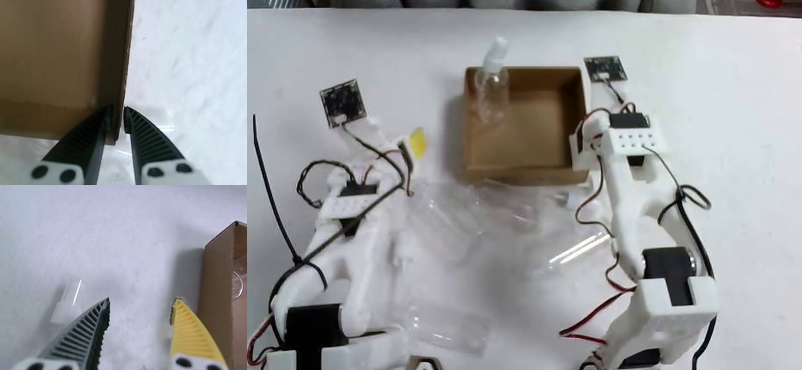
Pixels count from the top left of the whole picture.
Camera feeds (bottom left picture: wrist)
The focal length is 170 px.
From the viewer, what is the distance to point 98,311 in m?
0.115

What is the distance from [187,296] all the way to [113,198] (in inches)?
6.30

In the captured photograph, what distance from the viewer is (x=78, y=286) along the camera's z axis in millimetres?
173

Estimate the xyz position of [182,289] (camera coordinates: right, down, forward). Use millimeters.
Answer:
(66, 13, 198)

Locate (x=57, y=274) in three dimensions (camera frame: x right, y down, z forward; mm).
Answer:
(-68, -4, 179)

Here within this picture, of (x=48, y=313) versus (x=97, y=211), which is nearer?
(x=48, y=313)

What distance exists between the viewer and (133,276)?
0.194 meters

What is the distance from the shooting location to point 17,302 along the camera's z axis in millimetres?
162

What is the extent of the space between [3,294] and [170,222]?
212mm

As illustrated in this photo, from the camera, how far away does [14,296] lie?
164mm

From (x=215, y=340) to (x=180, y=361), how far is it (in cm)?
8.9

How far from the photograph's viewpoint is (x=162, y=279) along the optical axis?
0.655 feet

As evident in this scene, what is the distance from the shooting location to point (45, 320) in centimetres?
16.0

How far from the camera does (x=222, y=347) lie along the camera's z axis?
0.447 feet

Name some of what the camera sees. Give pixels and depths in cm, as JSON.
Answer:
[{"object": "box", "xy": [219, 300], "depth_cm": 15.7}]

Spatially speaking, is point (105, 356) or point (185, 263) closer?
point (105, 356)

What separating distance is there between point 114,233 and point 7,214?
123 mm
